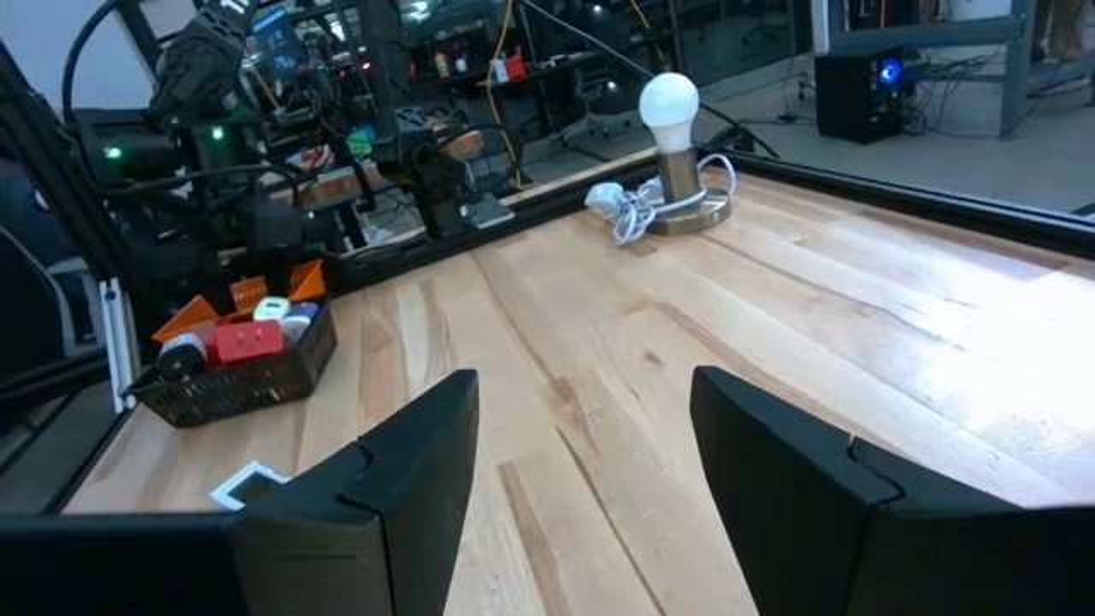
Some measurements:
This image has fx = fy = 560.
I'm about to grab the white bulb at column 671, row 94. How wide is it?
0.06 metres.
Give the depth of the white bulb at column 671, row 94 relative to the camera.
0.57 metres.
